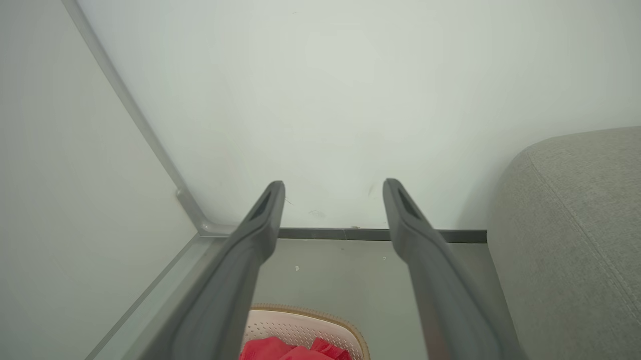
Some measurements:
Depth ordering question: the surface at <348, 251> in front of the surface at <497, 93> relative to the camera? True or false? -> false
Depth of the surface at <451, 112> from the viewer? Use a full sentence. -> The camera is separated from the surface at <451, 112> by 46.3 centimetres.
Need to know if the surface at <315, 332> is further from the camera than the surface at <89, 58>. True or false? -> false
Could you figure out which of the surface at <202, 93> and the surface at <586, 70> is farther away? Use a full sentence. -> Of the surface at <202, 93> and the surface at <586, 70>, the more remote from the camera is the surface at <202, 93>.
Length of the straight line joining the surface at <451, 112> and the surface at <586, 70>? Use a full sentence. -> Going straight from the surface at <451, 112> to the surface at <586, 70> covers 20.1 centimetres.
